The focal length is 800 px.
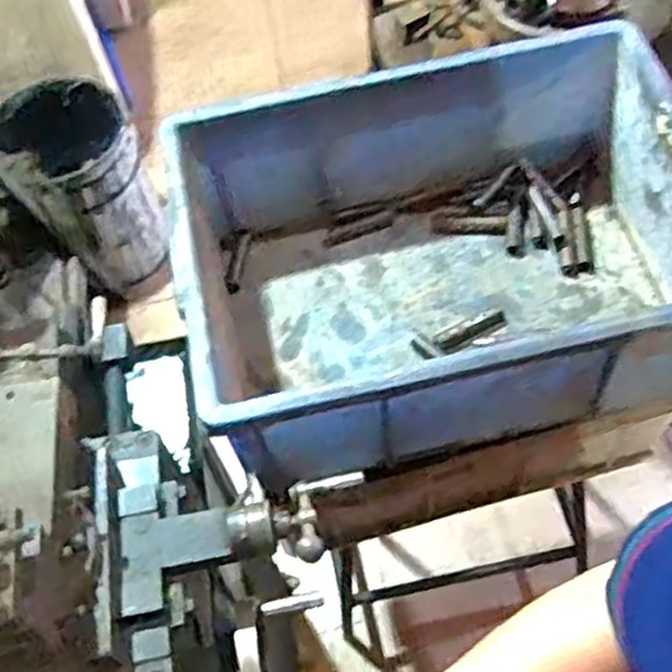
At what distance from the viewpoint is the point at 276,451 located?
2.287 ft

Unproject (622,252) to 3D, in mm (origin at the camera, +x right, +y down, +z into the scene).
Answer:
(311, -87, 858)

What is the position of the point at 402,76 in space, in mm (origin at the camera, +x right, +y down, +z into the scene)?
(69, -256, 817)

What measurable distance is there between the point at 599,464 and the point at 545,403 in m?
0.225

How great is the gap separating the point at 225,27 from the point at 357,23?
1.195ft

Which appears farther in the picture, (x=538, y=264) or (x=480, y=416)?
(x=538, y=264)

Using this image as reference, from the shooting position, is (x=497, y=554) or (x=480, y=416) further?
(x=497, y=554)

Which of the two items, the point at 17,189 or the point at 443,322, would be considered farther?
the point at 17,189

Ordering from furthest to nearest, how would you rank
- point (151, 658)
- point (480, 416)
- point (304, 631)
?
point (304, 631) → point (480, 416) → point (151, 658)

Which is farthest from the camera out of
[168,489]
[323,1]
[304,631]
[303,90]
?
[323,1]

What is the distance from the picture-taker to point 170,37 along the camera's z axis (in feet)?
7.490

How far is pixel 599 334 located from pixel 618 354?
0.200 ft

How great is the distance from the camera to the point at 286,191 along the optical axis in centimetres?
86.9

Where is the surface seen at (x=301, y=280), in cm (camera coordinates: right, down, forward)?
(-3.5, -5.8, 87.5)

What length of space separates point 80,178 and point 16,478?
1226 millimetres

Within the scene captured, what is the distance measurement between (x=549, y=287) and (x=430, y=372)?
0.867 ft

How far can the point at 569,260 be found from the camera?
0.844 m

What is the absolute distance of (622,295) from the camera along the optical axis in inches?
32.53

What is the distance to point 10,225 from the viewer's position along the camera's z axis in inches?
59.91

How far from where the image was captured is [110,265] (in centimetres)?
177.0

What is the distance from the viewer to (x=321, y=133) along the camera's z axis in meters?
0.843

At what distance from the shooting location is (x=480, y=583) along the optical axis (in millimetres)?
1438

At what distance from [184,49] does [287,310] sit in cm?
160.5
